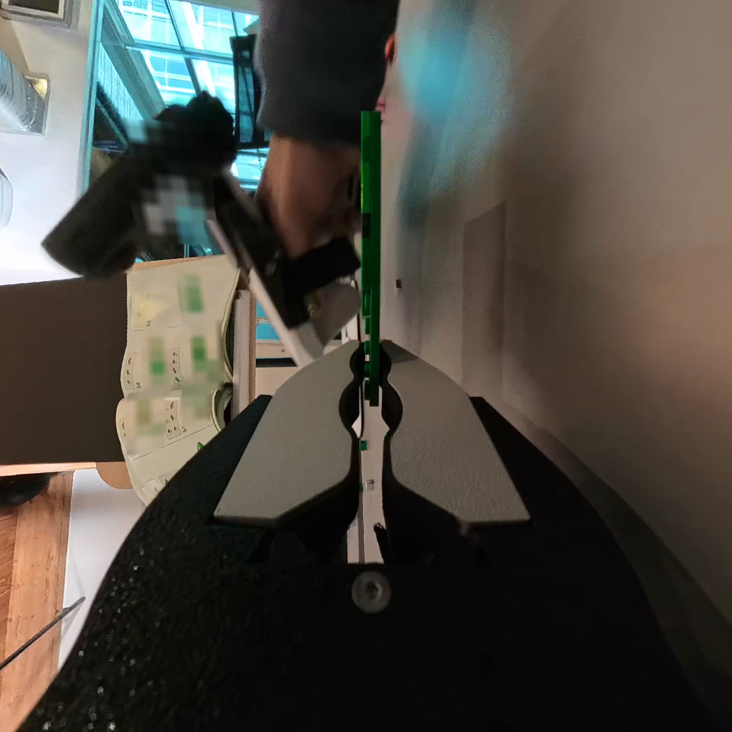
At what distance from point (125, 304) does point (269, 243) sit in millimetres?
455

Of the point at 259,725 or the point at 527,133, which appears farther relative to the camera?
the point at 527,133

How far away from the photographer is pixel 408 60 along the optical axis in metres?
0.23

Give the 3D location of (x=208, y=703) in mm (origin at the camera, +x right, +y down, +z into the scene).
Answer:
(-19, 41, 39)

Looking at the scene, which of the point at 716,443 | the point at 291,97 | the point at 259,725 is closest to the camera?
the point at 259,725

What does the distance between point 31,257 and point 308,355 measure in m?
3.31

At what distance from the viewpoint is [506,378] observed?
0.12 meters

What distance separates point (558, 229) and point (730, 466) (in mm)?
72

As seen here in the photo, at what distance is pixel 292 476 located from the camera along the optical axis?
0.07 metres

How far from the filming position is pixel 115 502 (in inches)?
131.92

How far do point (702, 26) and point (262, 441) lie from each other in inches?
4.93

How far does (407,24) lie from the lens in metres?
0.23

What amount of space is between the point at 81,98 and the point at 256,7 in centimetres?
198.7

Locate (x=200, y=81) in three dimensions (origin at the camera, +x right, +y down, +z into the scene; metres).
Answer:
(-2.161, -3.710, 4.234)

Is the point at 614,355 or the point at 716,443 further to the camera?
the point at 614,355

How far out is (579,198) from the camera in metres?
0.09

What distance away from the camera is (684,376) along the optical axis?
0.07 m

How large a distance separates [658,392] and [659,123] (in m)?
0.06

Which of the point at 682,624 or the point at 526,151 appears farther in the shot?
the point at 526,151

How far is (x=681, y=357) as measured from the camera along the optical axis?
2.60 inches

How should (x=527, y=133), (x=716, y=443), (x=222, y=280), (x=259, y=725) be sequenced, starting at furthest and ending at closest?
(x=222, y=280), (x=527, y=133), (x=716, y=443), (x=259, y=725)

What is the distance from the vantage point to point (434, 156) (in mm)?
189

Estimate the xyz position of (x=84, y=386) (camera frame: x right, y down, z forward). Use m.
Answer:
(-0.421, 0.031, 0.486)
